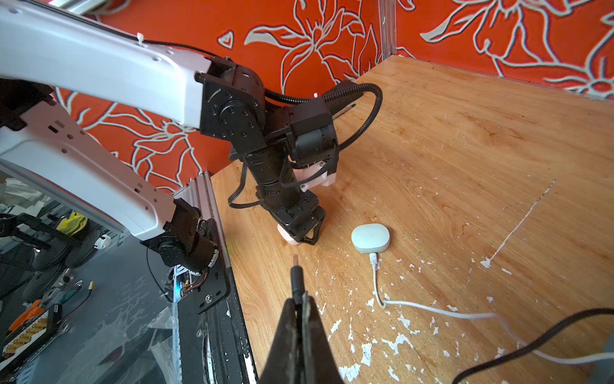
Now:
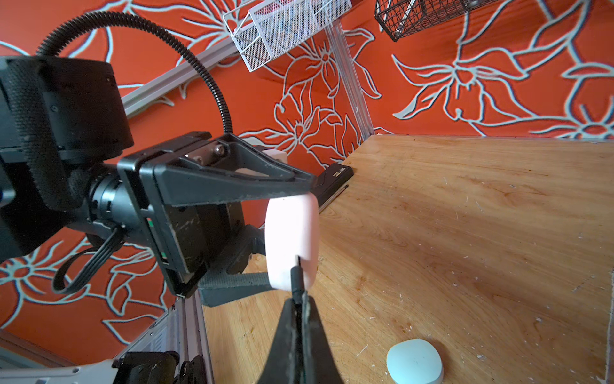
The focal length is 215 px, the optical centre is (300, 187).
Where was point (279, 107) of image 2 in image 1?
[300, 2]
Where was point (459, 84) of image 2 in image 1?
[499, 8]
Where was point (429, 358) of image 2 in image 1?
[382, 234]
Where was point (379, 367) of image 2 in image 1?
[345, 238]
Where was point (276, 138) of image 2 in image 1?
[292, 40]
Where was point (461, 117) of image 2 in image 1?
[487, 51]
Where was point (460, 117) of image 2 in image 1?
[486, 50]
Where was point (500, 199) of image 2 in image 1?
[485, 137]
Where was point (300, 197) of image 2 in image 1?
moved
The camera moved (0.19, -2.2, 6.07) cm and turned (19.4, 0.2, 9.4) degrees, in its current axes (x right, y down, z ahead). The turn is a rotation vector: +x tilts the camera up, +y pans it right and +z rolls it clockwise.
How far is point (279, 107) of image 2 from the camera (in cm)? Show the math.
In image 1: (300, 2)
Lens distortion: small, but non-square pixels can throw off triangulation
Depth ≈ 63.7 cm
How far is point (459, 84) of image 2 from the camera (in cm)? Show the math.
In image 1: (499, 8)
Lens distortion: small, but non-square pixels can throw off triangulation
Depth ≈ 50.4 cm
